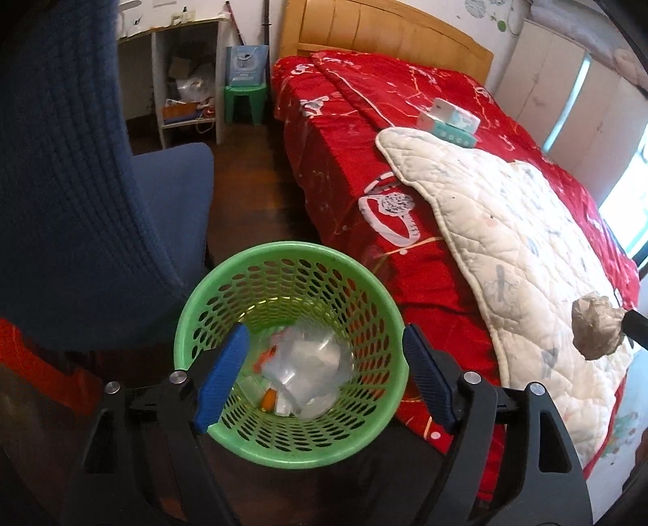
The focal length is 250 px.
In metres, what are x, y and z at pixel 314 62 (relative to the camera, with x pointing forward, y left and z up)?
(1.022, 0.061, 1.059)

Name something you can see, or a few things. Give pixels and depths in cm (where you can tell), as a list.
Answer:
- white quilt (506, 227): 31.0 cm
- ball (595, 328)
- blue chair (81, 182)
- clear plastic cup (308, 360)
- green basket (194, 324): 25.1 cm

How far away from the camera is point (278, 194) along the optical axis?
1064 mm

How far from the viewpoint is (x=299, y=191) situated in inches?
43.06

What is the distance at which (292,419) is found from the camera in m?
0.353

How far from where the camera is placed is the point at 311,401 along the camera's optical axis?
0.367m

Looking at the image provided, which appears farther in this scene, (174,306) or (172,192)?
(172,192)

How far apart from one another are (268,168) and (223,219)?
1.284 ft

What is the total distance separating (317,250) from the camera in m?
0.318

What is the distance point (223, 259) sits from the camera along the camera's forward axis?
2.749 ft

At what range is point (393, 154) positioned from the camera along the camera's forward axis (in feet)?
1.495

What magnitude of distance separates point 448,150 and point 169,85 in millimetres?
1450

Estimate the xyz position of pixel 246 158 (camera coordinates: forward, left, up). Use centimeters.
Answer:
(119.1, 41.8, 54.2)

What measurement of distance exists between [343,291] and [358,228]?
13.9 centimetres

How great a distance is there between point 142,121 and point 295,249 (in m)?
1.896

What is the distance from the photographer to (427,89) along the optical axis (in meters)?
1.073

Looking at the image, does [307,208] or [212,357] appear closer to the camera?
[212,357]
